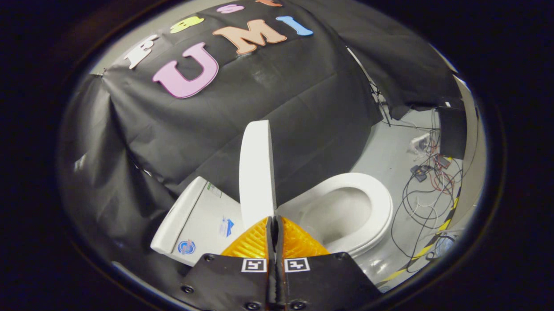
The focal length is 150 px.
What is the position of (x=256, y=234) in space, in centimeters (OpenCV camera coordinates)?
(-1.6, 7.1, 9.8)

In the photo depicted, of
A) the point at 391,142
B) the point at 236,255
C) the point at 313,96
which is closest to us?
the point at 236,255

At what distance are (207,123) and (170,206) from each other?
18.12 inches

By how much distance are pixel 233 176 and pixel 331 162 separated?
542 mm

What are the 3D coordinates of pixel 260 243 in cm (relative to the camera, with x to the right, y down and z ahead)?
(-1.2, 7.2, 8.5)

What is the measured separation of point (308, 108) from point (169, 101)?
2.289ft

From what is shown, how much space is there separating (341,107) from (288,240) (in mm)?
850

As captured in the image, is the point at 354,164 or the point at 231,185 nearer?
the point at 231,185

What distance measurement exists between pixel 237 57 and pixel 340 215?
0.91 metres

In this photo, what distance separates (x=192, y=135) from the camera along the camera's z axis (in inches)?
22.84

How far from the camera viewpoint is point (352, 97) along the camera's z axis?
0.77m

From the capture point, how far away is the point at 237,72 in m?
0.57

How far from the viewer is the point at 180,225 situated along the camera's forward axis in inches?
10.21

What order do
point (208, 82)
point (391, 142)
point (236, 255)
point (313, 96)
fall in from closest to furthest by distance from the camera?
point (236, 255) → point (208, 82) → point (313, 96) → point (391, 142)

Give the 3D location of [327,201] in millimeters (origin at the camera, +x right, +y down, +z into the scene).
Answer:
(171, 177, 452)

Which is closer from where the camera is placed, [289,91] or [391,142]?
[289,91]

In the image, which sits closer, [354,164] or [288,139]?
[288,139]

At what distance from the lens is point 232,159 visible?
2.110ft

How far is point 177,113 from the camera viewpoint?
0.54 meters

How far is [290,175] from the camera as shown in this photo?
2.415 feet

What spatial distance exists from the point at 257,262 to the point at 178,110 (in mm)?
735

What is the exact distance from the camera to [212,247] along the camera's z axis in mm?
268

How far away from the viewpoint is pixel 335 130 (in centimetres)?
76.1
